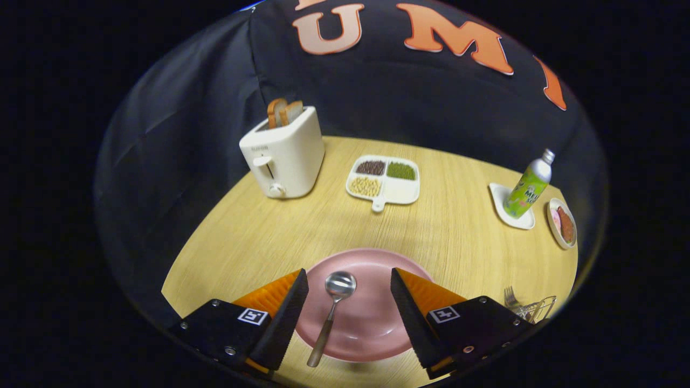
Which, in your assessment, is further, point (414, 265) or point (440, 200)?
point (440, 200)

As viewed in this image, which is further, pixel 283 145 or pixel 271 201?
pixel 271 201

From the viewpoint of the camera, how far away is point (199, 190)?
25.56 inches

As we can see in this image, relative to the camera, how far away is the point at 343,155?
510 millimetres

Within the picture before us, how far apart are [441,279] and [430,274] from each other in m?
0.022

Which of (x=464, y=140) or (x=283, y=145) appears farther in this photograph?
(x=464, y=140)

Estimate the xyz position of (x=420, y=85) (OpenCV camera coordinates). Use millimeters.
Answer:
(221, -416, 408)

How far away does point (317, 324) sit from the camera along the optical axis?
0.612ft

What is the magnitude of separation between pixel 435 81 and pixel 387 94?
0.178 m

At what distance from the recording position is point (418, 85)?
0.411m

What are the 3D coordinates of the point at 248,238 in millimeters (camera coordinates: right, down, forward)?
(-208, 88, 314)

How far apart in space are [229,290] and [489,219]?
1.787ft

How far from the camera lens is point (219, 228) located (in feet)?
1.093

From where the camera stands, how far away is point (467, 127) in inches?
17.55

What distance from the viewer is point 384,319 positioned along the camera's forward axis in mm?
190

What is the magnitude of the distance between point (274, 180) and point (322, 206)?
0.118 meters

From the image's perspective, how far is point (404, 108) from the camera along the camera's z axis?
50.2 cm

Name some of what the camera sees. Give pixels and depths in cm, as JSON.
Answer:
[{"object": "spoon", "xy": [331, 316], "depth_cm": 18.7}, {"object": "plate", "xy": [371, 323], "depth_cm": 18.7}]
